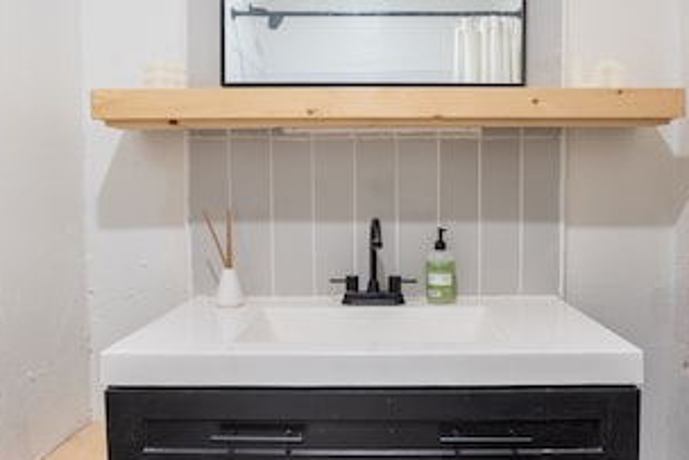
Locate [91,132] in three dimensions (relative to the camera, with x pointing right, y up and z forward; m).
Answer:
(-0.60, 0.25, 1.45)

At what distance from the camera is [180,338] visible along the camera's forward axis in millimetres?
1131

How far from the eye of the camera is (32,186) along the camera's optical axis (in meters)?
1.29

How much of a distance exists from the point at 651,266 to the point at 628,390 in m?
0.51

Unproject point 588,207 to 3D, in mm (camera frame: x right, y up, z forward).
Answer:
(598, 59, 1369)

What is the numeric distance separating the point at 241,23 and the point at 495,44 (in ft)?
1.97

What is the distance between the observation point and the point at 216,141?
1421 mm

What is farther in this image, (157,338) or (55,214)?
(55,214)

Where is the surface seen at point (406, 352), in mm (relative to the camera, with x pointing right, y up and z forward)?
(109, -195, 1002)

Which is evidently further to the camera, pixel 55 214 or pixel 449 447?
pixel 55 214

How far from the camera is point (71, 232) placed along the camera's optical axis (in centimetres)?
144

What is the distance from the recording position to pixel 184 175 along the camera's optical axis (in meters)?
1.45

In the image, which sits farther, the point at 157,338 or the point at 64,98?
the point at 64,98

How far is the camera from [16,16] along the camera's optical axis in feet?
3.90

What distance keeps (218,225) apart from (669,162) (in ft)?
3.63

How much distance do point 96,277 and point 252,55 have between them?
659mm

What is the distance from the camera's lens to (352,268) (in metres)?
1.44

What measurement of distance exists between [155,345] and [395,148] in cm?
66

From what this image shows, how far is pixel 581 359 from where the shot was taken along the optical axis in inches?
38.6

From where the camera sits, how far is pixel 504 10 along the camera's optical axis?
4.17 feet

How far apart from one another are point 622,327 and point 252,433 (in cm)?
90
